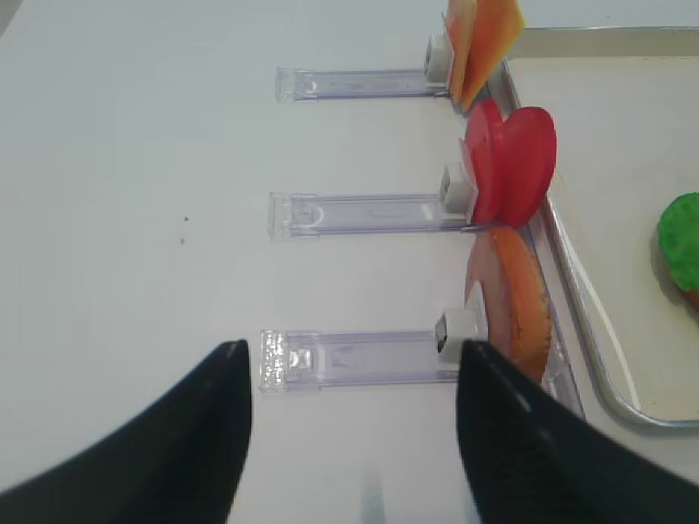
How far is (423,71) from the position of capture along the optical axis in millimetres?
504

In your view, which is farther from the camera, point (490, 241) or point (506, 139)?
point (506, 139)

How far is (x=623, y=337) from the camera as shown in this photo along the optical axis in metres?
0.33

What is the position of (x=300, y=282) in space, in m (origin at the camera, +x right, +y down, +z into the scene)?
(-0.035, 0.032, 0.376)

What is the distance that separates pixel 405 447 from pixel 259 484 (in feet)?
0.28

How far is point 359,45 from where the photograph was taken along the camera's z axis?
534 mm

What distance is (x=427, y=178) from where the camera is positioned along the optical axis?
1.404ft

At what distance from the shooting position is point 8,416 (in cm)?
33.4

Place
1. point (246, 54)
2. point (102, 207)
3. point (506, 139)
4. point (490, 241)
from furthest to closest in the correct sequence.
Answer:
1. point (246, 54)
2. point (102, 207)
3. point (506, 139)
4. point (490, 241)

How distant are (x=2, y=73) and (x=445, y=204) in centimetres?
45.1

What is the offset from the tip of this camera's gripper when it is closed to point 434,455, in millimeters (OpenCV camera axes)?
(46, 95, 182)

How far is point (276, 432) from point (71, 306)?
0.17 metres

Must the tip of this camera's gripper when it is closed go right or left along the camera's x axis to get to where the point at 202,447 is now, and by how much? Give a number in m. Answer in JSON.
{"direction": "left", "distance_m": 0.024}

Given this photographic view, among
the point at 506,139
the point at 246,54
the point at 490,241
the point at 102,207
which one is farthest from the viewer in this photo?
the point at 246,54

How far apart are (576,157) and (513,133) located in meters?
0.12

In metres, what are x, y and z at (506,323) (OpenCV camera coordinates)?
(0.076, 0.042, 0.262)

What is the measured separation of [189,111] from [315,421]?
0.995ft

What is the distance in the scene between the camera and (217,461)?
0.09 meters

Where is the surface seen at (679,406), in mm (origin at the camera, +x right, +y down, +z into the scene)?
(188, 97, 308)

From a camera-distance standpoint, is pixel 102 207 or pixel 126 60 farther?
pixel 126 60

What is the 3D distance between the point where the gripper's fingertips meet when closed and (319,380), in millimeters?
223

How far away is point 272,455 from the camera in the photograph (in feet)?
1.02

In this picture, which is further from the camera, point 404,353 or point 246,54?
point 246,54

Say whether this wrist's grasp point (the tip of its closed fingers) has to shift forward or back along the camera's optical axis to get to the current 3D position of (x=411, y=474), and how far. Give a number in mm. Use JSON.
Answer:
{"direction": "forward", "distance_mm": 177}

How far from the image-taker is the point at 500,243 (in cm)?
28.0

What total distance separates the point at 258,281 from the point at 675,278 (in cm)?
27.1

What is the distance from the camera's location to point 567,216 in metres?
0.39
